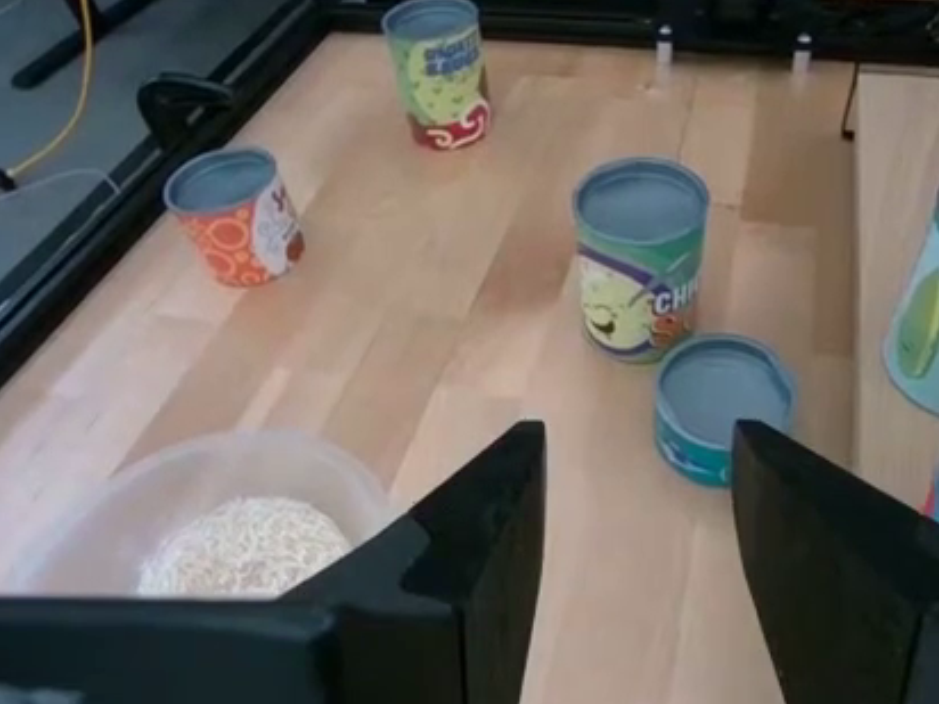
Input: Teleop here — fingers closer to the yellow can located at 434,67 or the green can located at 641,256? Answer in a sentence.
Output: When the yellow can located at 434,67 and the green can located at 641,256 are compared by distance to the fingertips, the closer is the green can.
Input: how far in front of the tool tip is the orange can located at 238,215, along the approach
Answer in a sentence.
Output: The along-axis distance from the fingertips to the orange can located at 238,215 works out to 31.1 centimetres.
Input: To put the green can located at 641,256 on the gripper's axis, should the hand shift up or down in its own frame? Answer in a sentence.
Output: To aim directly at the green can located at 641,256, the end effector must shift, in its own frame, down.
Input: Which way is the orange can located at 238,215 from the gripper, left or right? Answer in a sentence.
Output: The orange can located at 238,215 is positioned to the gripper's left.
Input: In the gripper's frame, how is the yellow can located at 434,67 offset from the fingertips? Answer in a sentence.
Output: The hand-frame displacement from the fingertips to the yellow can located at 434,67 is 9.9 centimetres left, 4.6 centimetres up and 41.3 centimetres forward.
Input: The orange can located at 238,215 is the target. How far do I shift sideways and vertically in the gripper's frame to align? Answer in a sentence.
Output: The alignment correction needed for the orange can located at 238,215 in the end effector's frame is 19.6 centimetres left and 3.1 centimetres down.
